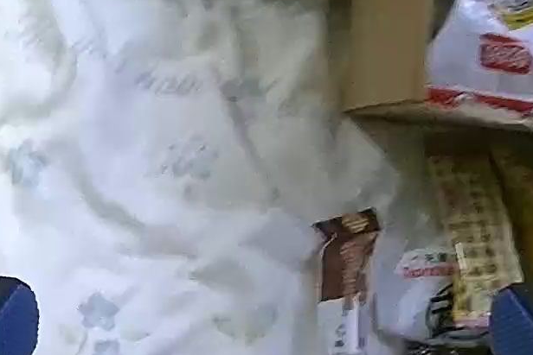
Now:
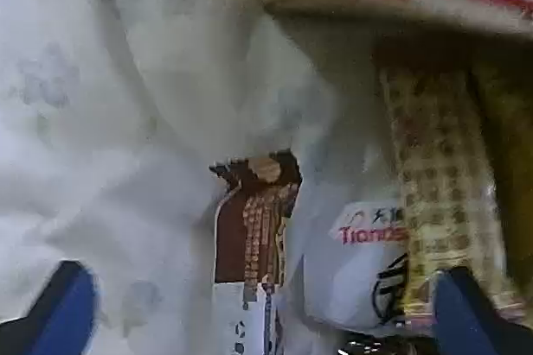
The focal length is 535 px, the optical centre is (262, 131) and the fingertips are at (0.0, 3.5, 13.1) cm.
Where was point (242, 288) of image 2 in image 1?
[342, 302]
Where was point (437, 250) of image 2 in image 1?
[475, 274]
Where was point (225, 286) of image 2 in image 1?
[328, 302]
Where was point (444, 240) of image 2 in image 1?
[479, 268]
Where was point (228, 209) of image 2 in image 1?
[329, 251]
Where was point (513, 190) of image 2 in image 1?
[525, 232]
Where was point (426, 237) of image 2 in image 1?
[466, 266]
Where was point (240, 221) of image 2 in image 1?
[339, 257]
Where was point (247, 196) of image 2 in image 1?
[342, 242]
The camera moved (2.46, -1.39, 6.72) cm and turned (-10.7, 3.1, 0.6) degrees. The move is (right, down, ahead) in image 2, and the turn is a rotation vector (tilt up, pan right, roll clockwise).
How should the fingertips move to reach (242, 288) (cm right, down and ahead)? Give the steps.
In image 1: (342, 302)
Lens distortion: small
Corrected for the turn = (342, 302) rotated by (10.7, -3.1, -0.6) degrees = (311, 196)
Parallax in y = 196 - 288 = -92 px
Pixels from centre = 196 - 131 = 65 px
Depth = (focal length · move down - pixels from centre · move ahead) / parallax = (535 · (-1.39) - 65 · 6.72) / (-92) = (-743.65 - 436.8) / (-92) = -1180.45 / (-92) = 12.8 cm
Right of the camera = (x - centre x) · depth / focal length = (242 - 262) · 12.8 / 535 = -0.5 cm
Down from the camera = (y - centre y) · depth / focal length = (288 - 131) · 12.8 / 535 = 3.8 cm
From the fingertips = (right, down, depth) - fingertips = (-0.5, 3.8, 12.8) - (0.0, 3.5, 13.1) = (-0.5, 0.3, -0.3) cm
Is that point where the fingertips would close? yes
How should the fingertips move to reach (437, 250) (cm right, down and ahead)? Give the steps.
In image 1: (475, 274)
Lens distortion: too large to triangulate
Depth by eye ≈ 14.4 cm
Right of the camera ≈ 5.0 cm
Down from the camera ≈ 3.4 cm
From the fingertips = (right, down, depth) - fingertips = (5.0, 3.4, 14.4) - (0.0, 3.5, 13.1) = (5.0, -0.1, 1.3) cm
Is that point where the fingertips would close? no
